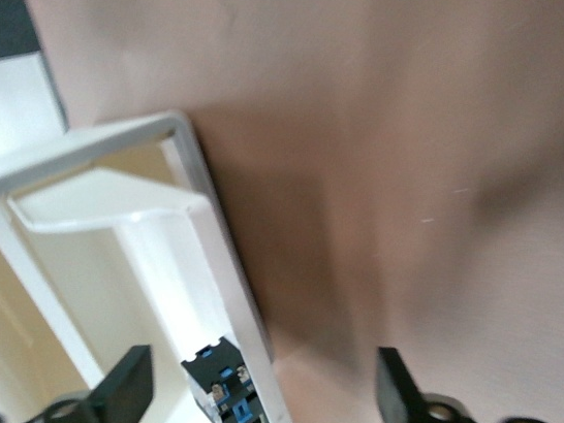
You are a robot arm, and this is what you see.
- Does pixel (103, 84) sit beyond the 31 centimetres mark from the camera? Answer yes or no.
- yes
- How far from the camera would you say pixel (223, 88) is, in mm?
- 286 millimetres
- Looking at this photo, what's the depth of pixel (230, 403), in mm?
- 278 millimetres
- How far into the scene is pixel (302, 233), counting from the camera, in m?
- 0.287 metres
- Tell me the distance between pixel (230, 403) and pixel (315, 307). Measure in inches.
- 3.7 inches
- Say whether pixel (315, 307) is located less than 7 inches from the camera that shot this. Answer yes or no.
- no
